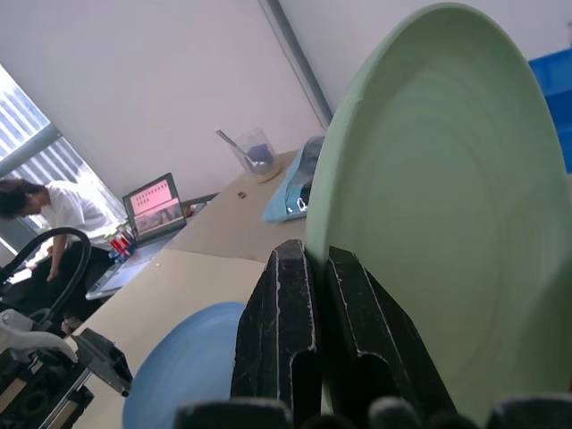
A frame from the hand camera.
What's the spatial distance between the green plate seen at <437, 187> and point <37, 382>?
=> 25.0 cm
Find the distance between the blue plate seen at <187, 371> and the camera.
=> 43.6 cm
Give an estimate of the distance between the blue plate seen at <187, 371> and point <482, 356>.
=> 37.7 cm
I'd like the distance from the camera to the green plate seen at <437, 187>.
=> 14.3 cm
